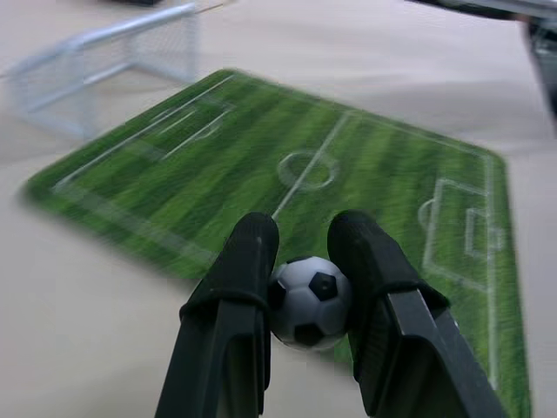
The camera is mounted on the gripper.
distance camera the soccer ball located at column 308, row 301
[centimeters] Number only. 7.5
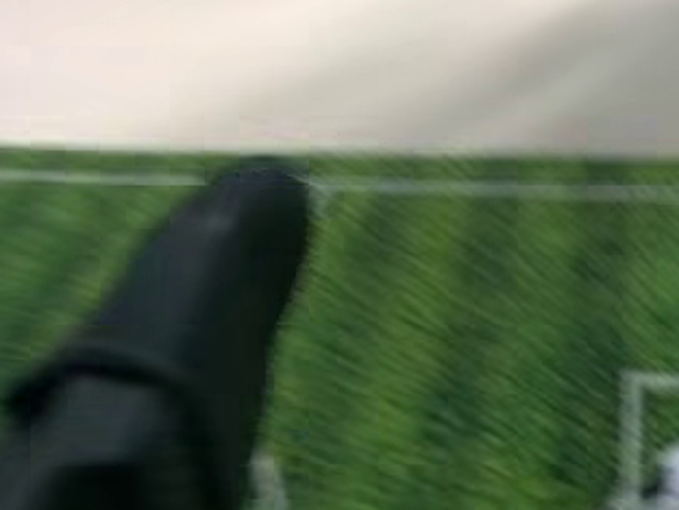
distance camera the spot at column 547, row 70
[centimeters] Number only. 24.7
